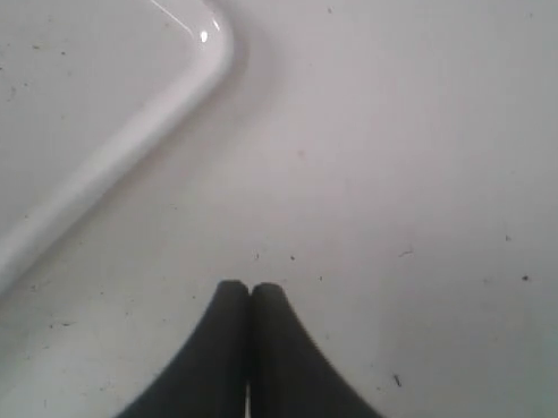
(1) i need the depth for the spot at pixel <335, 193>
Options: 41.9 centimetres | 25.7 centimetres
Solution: 25.7 centimetres
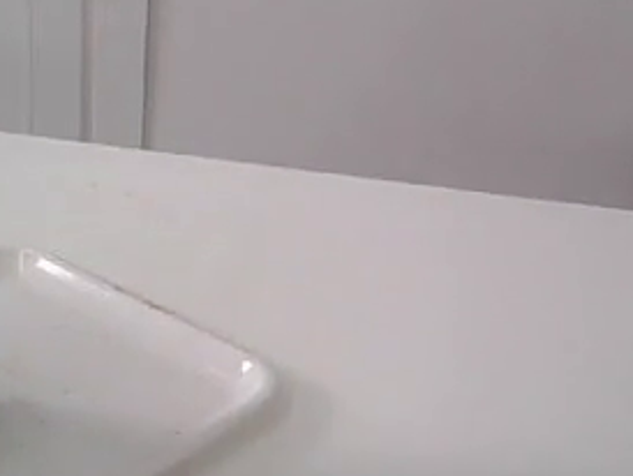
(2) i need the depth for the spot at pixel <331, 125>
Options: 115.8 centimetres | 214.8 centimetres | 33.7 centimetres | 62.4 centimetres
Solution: 115.8 centimetres
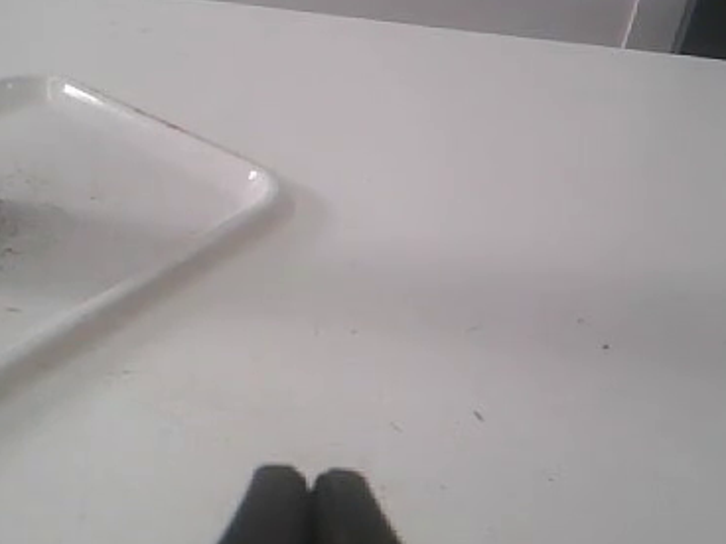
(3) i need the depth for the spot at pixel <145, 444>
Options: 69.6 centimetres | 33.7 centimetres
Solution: 33.7 centimetres
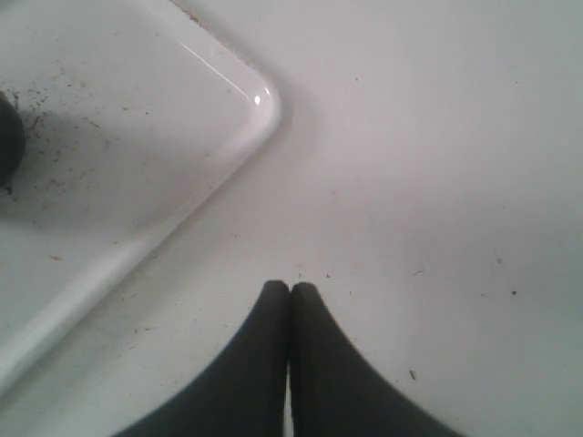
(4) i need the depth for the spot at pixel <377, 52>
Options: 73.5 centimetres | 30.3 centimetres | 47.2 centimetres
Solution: 30.3 centimetres
